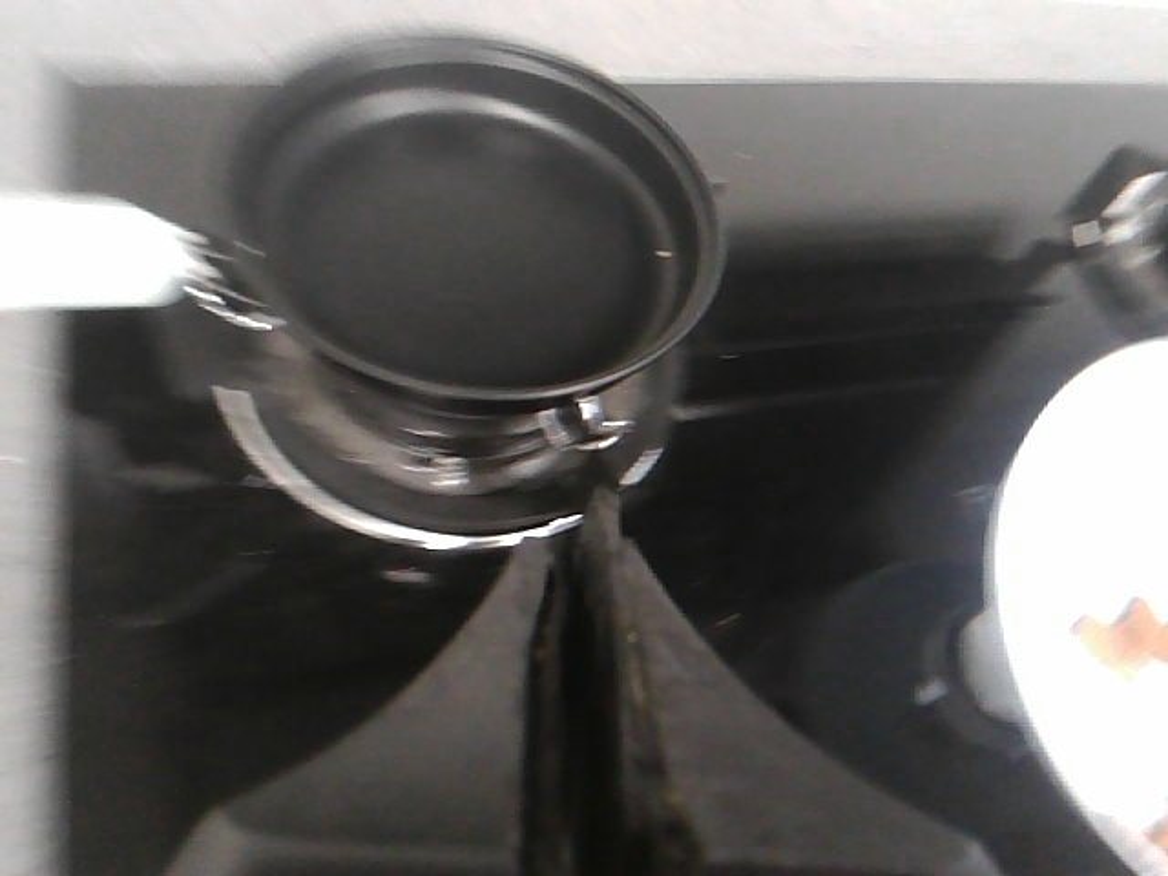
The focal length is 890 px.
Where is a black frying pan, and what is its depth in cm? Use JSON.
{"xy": [480, 227], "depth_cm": 33.4}
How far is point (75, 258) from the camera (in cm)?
23.3
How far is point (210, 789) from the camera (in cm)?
26.7
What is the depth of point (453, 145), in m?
0.350
